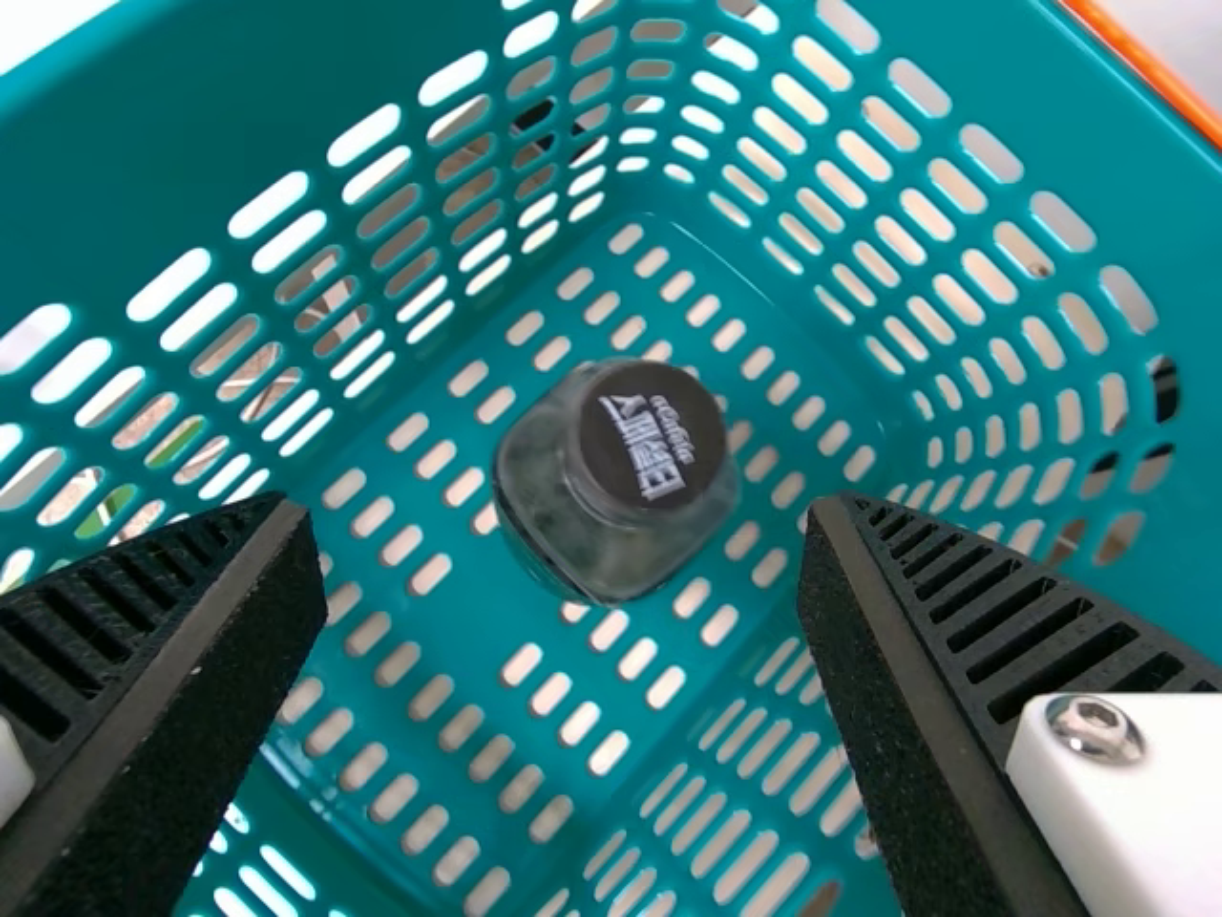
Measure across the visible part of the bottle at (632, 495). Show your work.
Actual size ≈ 6.3 cm
Opposite edges: (538, 401), (692, 555)
Apparent size = √((692 - 538)² + (555 - 401)²) = 218 px
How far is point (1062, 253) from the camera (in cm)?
26.0
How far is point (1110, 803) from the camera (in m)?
0.058
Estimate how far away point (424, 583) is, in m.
0.324
